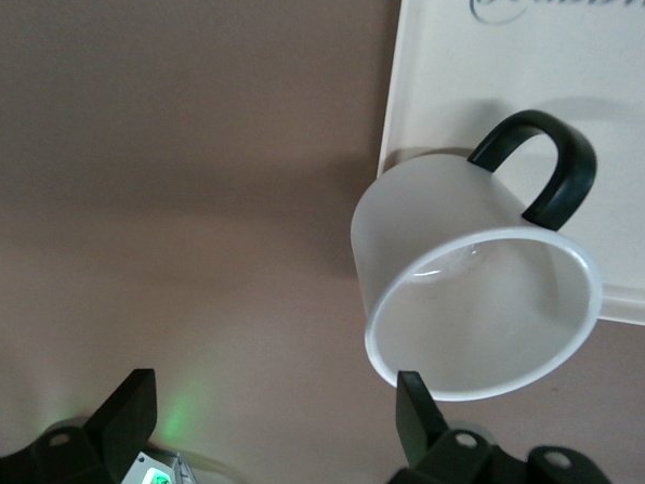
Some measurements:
my fingertips and the cup near (478, 295), less than 10 cm apart?
no
